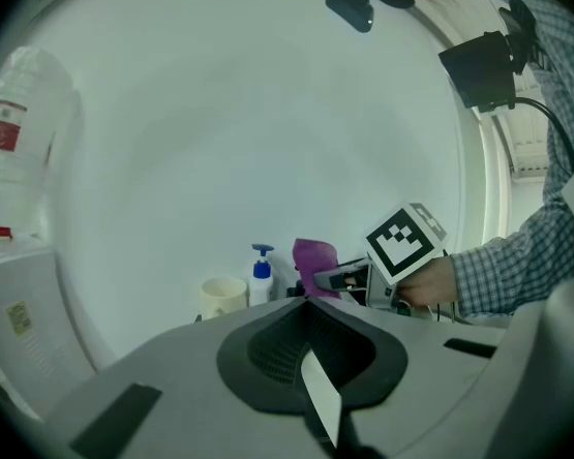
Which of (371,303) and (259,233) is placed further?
(259,233)

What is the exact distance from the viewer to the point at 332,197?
0.342m

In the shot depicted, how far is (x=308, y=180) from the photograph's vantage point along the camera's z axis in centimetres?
32.5

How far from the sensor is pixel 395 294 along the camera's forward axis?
14.6 cm

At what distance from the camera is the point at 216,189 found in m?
0.289

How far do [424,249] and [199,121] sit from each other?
422 millimetres

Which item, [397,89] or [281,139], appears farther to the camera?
[397,89]

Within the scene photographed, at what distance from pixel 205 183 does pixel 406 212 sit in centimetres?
32.8

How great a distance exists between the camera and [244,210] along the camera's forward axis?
305mm

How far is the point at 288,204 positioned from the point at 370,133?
1.007ft

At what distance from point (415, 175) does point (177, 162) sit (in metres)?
0.659

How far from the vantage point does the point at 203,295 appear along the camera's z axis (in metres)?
0.261

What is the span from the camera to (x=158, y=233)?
0.896 ft

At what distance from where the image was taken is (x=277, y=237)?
12.82 inches

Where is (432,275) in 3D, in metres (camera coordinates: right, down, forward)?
(0.161, 0.055, 0.131)

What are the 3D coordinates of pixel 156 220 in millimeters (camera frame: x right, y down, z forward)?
(-264, -13, 269)

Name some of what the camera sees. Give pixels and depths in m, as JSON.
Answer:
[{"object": "purple cloth", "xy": [314, 261], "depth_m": 0.265}, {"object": "blue pump", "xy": [263, 273], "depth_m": 0.278}]
